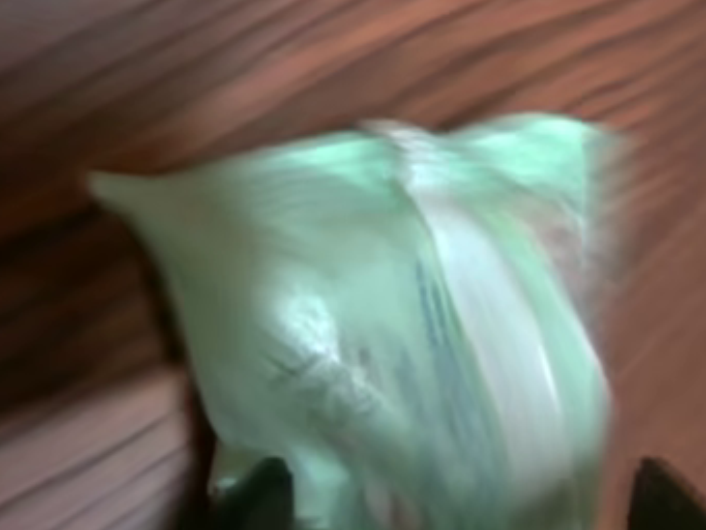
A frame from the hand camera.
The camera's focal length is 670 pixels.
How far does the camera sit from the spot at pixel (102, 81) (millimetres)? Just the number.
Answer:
100
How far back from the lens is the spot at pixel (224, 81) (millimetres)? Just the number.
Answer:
107
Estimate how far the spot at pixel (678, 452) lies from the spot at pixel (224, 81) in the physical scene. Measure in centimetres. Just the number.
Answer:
16.4
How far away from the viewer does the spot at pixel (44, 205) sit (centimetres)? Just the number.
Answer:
10.1
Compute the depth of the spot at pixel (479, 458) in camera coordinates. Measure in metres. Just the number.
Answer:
0.124
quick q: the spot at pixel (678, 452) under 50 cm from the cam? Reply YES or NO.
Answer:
YES
